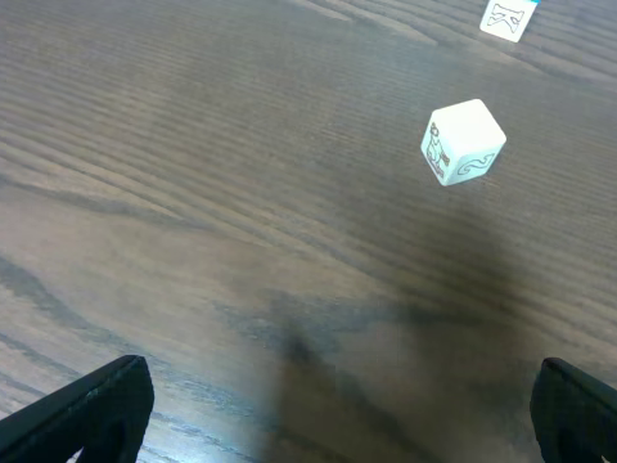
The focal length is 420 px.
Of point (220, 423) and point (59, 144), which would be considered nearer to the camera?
point (220, 423)

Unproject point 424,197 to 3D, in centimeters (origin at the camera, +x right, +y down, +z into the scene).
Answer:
(6.3, -1.8, 22.3)

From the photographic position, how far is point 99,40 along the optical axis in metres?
0.277

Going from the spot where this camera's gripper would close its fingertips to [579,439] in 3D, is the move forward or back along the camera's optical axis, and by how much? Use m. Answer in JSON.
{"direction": "back", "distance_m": 0.020}

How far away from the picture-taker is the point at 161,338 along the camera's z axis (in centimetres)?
19.2

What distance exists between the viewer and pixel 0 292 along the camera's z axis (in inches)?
7.97

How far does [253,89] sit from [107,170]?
0.096 metres

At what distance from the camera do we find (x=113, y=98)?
0.254m

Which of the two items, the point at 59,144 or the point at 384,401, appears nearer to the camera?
the point at 384,401

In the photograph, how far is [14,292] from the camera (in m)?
0.202

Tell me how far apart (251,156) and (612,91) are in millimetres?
237

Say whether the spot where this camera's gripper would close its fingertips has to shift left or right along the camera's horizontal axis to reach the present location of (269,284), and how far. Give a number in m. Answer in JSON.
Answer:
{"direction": "left", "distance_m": 0.024}

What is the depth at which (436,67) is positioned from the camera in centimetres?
26.6

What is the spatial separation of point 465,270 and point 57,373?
0.192 metres

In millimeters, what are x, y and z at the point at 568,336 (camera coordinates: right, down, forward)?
(124, 50, 189)

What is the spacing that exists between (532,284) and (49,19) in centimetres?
33.8

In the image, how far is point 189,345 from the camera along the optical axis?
0.624 feet

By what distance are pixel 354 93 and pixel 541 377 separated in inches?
8.12

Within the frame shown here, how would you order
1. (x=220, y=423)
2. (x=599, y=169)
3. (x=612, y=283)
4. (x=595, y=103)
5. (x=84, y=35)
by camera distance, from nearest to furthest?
(x=220, y=423)
(x=612, y=283)
(x=599, y=169)
(x=595, y=103)
(x=84, y=35)

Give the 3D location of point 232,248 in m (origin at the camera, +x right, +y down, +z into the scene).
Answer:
(-0.038, 0.009, 0.210)

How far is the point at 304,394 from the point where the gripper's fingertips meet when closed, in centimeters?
9.3

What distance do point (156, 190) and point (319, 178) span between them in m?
0.086

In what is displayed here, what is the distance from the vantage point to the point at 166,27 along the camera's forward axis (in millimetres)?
282

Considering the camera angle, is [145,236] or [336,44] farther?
[336,44]

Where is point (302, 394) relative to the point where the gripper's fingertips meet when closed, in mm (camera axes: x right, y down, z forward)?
(-8, 36, 85)

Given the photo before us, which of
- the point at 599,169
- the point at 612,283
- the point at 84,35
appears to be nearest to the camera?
the point at 612,283

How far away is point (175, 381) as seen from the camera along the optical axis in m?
0.184
